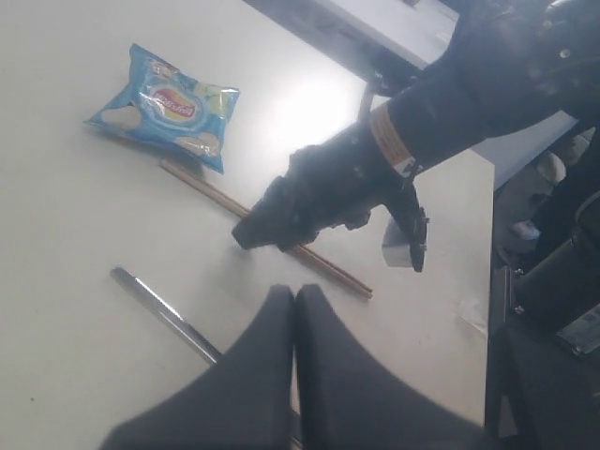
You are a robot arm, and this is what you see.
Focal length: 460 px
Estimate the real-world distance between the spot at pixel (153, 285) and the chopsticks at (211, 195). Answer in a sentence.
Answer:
The segment joining the spot at pixel (153, 285) and the chopsticks at (211, 195) has a length of 12.4 cm.
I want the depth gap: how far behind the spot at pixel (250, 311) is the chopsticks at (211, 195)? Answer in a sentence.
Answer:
From the viewpoint, the chopsticks at (211, 195) is farther than the spot at pixel (250, 311) by approximately 8.0 cm.
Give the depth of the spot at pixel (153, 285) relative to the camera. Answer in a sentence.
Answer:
In this image, the depth of the spot at pixel (153, 285) is roughly 33.9 cm.
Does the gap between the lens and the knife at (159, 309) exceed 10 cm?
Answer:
Yep
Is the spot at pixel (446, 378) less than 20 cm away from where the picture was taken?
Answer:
Nope
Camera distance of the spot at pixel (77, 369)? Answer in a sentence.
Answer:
The z-distance from the camera to the spot at pixel (77, 369) is 27.4 cm.
